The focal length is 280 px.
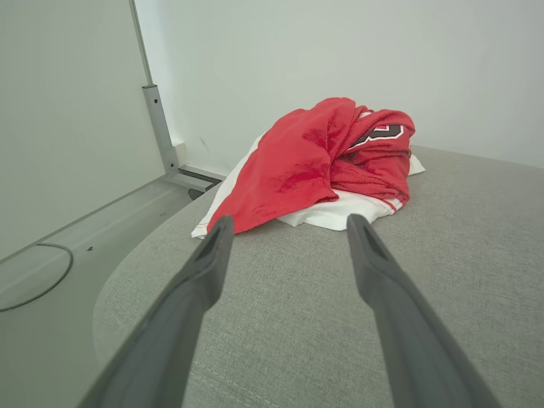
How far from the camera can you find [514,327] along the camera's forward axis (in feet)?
0.611

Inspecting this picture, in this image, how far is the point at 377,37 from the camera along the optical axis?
1.966ft

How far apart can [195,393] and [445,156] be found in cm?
45.8

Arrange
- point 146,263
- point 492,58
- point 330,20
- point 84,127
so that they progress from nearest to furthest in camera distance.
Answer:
point 146,263, point 492,58, point 330,20, point 84,127

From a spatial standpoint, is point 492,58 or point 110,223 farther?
point 110,223

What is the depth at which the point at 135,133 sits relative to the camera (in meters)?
0.899

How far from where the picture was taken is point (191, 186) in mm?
1032

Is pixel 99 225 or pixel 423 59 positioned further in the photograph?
pixel 99 225

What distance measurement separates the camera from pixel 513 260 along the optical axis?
23.0cm

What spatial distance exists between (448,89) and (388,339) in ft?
2.225

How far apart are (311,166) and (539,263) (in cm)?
23.9

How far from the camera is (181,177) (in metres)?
1.054

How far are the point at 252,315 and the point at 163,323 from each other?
6.69 inches

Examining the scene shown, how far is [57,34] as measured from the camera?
2.149ft

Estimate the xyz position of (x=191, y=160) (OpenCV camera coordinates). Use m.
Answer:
(-0.314, -0.170, 1.078)

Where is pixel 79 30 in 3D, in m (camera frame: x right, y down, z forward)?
(-0.481, -0.433, 0.690)

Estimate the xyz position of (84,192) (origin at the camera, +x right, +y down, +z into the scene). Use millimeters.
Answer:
(-553, -32, 812)

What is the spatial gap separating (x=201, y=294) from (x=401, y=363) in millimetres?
55

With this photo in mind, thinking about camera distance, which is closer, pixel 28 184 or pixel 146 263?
pixel 146 263

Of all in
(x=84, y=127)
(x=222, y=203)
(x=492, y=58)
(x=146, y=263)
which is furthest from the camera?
(x=84, y=127)

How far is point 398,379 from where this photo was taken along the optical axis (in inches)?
2.37

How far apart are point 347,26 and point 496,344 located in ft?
2.213

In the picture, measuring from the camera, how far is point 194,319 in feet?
0.245
